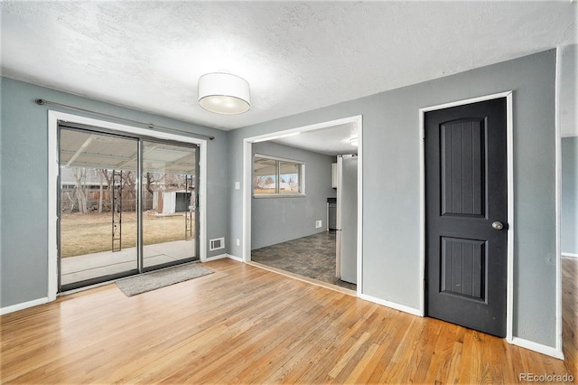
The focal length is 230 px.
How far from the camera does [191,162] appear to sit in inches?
171

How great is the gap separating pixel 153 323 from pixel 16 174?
87.9 inches

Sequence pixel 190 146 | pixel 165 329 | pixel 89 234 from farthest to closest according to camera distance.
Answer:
pixel 190 146
pixel 89 234
pixel 165 329

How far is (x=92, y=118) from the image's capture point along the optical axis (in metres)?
3.09

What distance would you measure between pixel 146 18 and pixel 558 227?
138 inches

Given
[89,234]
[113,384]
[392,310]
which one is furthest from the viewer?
[89,234]

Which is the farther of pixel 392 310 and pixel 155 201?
pixel 155 201

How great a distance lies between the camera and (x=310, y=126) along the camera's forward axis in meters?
3.52

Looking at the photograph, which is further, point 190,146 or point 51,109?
point 190,146

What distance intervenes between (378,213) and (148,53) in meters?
2.85

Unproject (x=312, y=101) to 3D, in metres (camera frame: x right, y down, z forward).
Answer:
(0.33, -1.24, 3.17)

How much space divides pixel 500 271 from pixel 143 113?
481 centimetres

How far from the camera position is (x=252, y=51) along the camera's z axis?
2.00 meters

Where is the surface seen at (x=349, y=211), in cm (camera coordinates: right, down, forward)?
(90, 27, 344)

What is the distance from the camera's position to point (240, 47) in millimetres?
1943

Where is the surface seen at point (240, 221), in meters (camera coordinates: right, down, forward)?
(-0.93, 0.57, 4.50)

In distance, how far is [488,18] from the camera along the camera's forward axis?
1.61 metres

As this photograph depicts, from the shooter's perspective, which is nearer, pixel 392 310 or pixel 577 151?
pixel 392 310

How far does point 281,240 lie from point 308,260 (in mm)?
1608

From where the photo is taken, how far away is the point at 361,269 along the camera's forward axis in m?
2.93

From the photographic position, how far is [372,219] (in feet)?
9.40

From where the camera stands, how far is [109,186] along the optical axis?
3.45m

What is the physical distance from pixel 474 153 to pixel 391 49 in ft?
4.22
